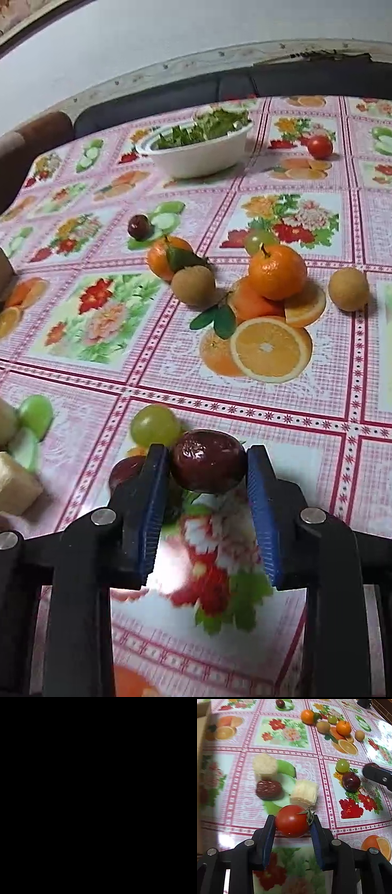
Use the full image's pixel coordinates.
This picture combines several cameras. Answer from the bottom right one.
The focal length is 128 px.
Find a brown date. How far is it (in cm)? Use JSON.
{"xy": [268, 789], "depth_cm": 14.1}
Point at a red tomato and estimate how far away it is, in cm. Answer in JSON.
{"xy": [291, 823], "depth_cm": 10.1}
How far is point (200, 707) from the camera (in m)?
0.192
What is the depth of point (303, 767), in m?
0.188
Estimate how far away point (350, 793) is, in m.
0.178
